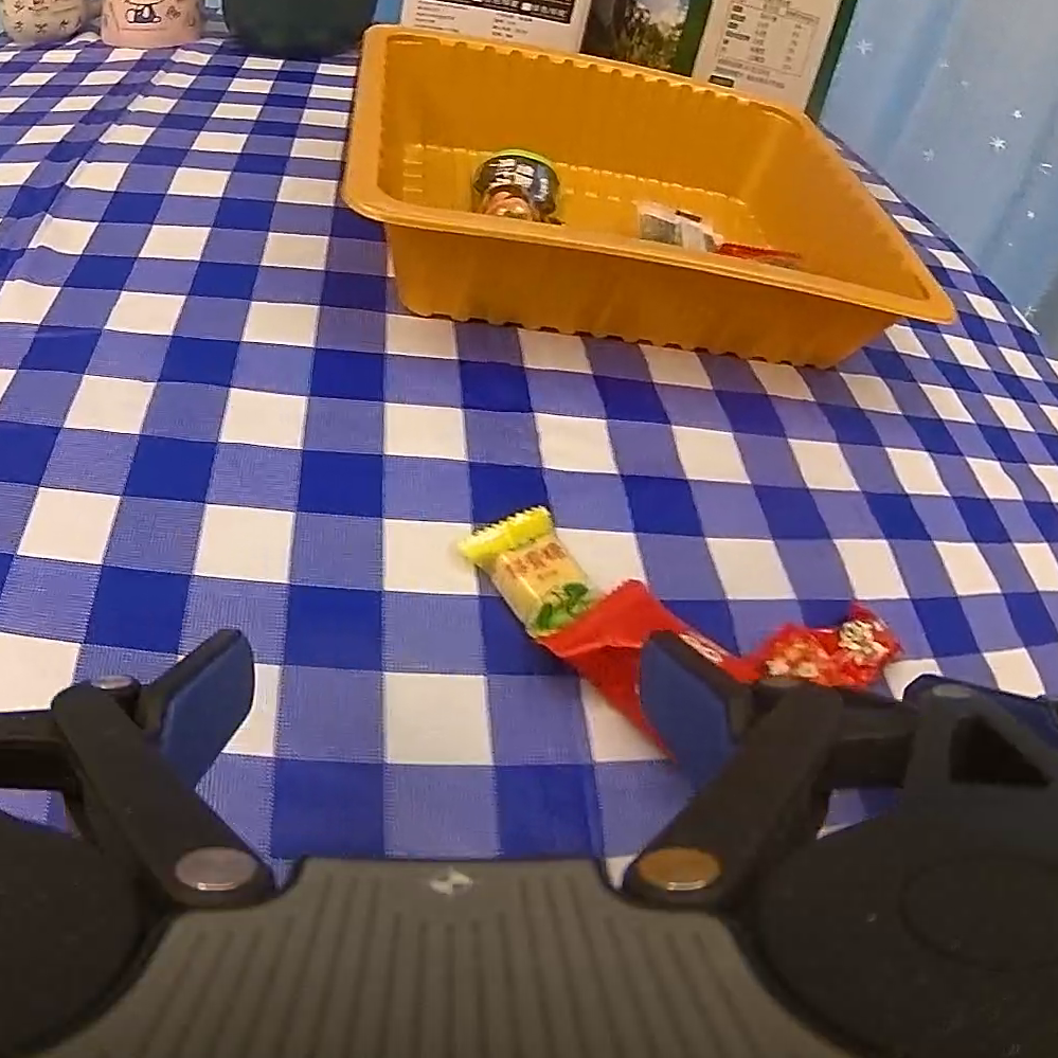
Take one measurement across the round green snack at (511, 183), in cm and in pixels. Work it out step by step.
Real size ≈ 4.5 cm
Edge pixels: (473, 179), (559, 190)
Size in pixels = √((559 − 473)² + (190 − 179)²) = 87 px
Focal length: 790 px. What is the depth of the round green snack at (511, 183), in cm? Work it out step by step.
Distance = focal length × real size / size in pixels = 790 × 4.5 / 87 = 40.9 cm
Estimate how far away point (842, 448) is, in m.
0.316
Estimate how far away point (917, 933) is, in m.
0.045
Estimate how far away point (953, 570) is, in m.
0.273
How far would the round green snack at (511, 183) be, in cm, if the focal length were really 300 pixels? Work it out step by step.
Distance = focal length × real size / size in pixels = 300 × 4.5 / 87 = 15.5 cm
